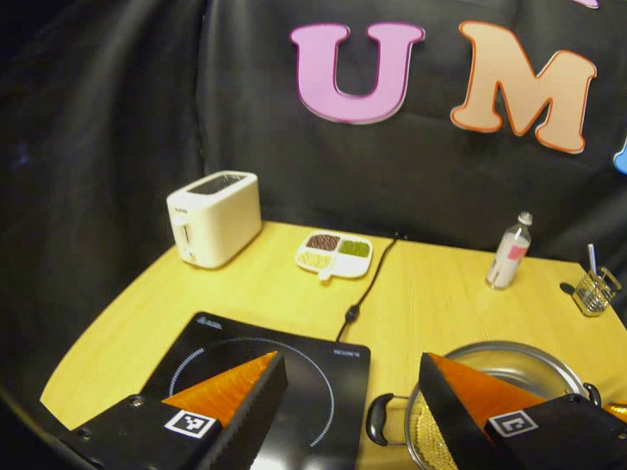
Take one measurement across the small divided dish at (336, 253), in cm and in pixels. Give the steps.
Real size ≈ 16.3 cm
Edge pixels: (297, 251), (370, 263)
Apparent size = √((370 − 297)² + (263 − 251)²) = 74 px
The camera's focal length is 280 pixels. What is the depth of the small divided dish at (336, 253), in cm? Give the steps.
Distance = focal length × real size ÷ apparent size = 280 × 16.3 ÷ 74 = 61.7 cm
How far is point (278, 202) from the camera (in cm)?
70.9
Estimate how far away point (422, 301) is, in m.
0.50
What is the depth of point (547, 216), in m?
0.57
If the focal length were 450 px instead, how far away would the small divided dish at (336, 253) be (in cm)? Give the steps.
Distance = focal length × real size ÷ apparent size = 450 × 16.3 ÷ 74 = 99.1 cm
